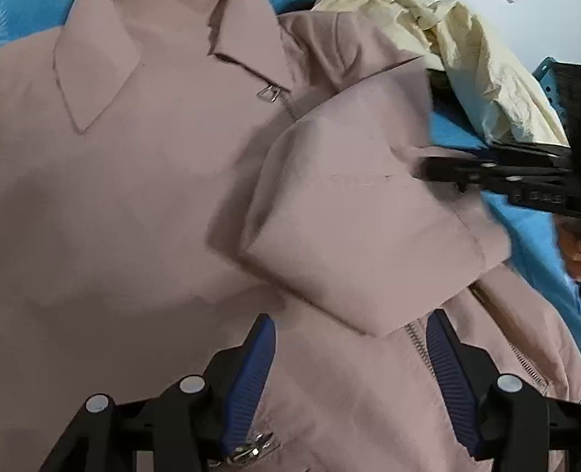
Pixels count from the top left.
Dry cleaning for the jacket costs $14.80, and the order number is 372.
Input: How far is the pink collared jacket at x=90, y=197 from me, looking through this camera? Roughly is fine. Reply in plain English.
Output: I'd say 6 inches.
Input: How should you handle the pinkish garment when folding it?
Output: Pinch the fabric gently, avoiding the zips
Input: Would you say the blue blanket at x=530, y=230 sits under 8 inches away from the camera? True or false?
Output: false
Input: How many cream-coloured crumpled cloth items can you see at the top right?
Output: There is one.
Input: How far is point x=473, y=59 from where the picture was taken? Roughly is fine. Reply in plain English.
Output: Estimated at 12 inches.
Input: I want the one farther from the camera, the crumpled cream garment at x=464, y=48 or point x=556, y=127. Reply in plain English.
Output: Farther: point x=556, y=127
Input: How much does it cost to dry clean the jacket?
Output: $14.80
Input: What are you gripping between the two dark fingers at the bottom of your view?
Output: Nothing
